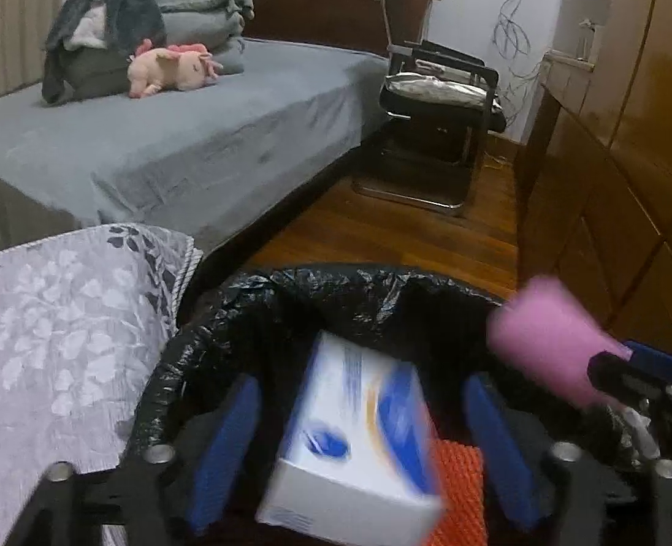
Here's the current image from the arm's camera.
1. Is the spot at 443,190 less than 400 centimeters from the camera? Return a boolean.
true
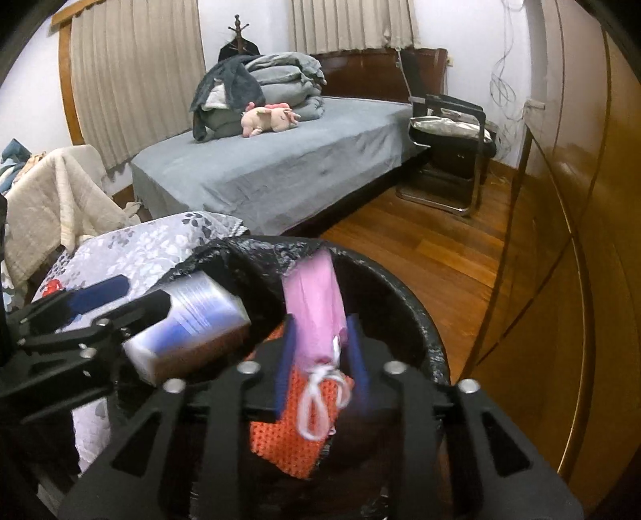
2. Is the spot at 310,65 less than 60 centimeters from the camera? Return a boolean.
false
